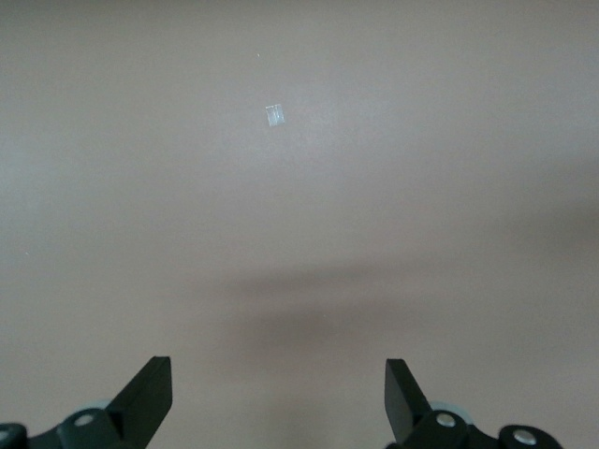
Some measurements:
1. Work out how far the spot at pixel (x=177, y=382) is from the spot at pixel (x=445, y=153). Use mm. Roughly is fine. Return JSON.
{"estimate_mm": 584}
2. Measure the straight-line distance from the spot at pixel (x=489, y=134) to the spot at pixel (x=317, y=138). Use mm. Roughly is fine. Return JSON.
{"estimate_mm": 260}
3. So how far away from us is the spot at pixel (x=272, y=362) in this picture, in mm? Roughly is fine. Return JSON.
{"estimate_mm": 614}
